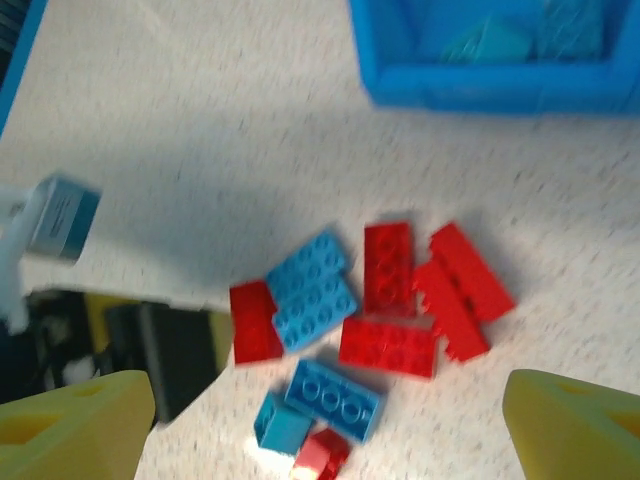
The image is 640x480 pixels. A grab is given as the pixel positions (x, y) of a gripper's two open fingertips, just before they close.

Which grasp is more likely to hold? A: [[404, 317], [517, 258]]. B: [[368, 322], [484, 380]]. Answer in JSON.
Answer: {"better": "A", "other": "slips"}

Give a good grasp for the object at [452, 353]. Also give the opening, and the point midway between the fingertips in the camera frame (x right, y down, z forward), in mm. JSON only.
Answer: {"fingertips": [[414, 315], [513, 269]], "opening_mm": 70, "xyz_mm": [92, 32, 256]}

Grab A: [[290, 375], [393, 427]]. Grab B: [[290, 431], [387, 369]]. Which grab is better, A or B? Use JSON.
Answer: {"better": "A", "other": "blocked"}

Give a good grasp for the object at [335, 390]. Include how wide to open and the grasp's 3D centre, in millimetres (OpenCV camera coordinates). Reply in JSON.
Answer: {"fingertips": [[297, 358], [388, 441]], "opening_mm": 87, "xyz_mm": [13, 109, 278]}

